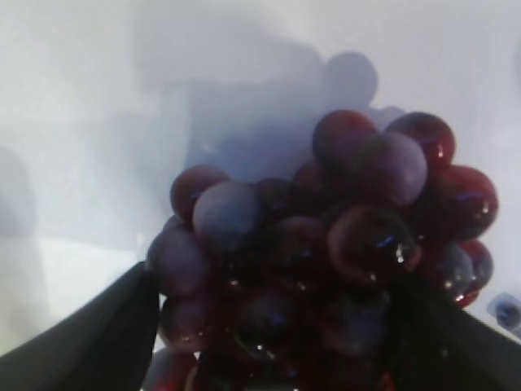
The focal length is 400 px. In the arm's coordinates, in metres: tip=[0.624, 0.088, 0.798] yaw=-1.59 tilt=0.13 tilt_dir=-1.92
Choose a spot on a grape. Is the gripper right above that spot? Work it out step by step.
Grape: pixel (198, 178)
Spot straight below the gripper: (268, 287)
Error right in the image: about -0.019 m
Error up in the image: about 0.032 m
Image right, in the arm's axes = (cos(yaw), sin(yaw)) = (cos(-1.59), sin(-1.59)) = (-0.019, -1.000)
Image up, in the arm's axes = (-sin(yaw), cos(yaw)) = (1.000, -0.019)
Move = error right * image right + error up * image up = -0.019 * (-0.019, -1.000) + 0.032 * (1.000, -0.019) = (0.032, 0.018) m
Goal = tip + move = (0.624, 0.088) + (0.032, 0.018) = (0.656, 0.106) m
Distance to move = sqrt(0.032^2 + 0.018^2) = 0.037 m
Lined up (within 0.02 m)? 0.037 >= 0.02, so no
